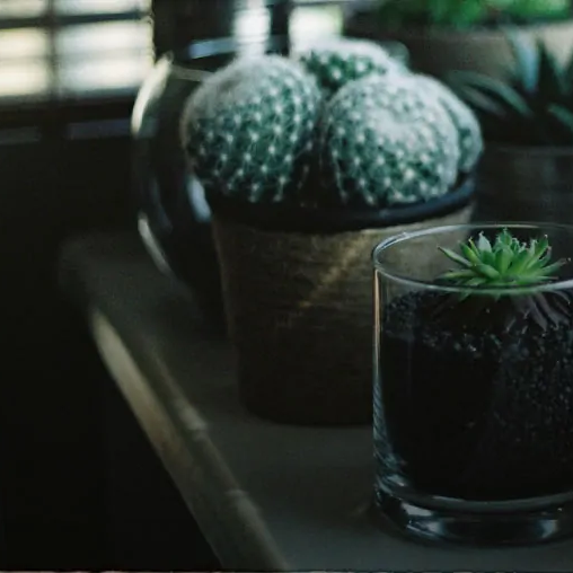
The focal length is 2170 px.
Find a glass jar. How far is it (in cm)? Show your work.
Position in the image: (502, 390)
Edge pixels: (497, 544), (507, 223)
Size in the image = √((507 - 497)² + (544 - 223)²) = 321 px
Physical size ≈ 12.5 cm
Depth = focal length × physical size / size in the image = 2170 × 12.5 / 321 = 84.5 cm
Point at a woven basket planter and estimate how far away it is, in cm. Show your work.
Position in the image: (310, 306)
Edge pixels: (263, 416), (353, 213)
Size in the image = √((353 - 263)² + (416 - 213)²) = 222 px
Physical size ≈ 9.8 cm
Depth = focal length × physical size / size in the image = 2170 × 9.8 / 222 = 95.8 cm
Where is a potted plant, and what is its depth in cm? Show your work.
Position in the image: (318, 209)
Edge pixels: (284, 422), (345, 43)
Size in the image = √((345 - 284)² + (422 - 43)²) = 384 px
Physical size ≈ 16.7 cm
Depth = focal length × physical size / size in the image = 2170 × 16.7 / 384 = 94.4 cm
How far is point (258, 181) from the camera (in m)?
0.94
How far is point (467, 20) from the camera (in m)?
1.24
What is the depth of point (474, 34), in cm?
121.2
